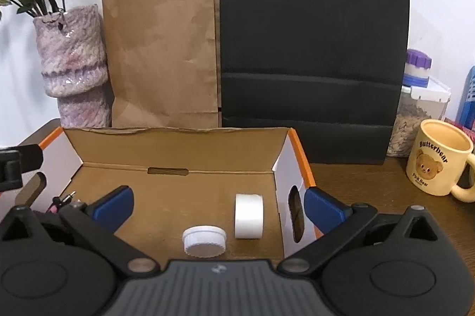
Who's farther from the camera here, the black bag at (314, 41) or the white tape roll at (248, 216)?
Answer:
The black bag
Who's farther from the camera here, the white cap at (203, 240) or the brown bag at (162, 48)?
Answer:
The brown bag
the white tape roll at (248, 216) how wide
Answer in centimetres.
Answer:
2.8 centimetres
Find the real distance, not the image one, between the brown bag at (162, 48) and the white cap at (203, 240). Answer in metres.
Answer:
0.293 metres
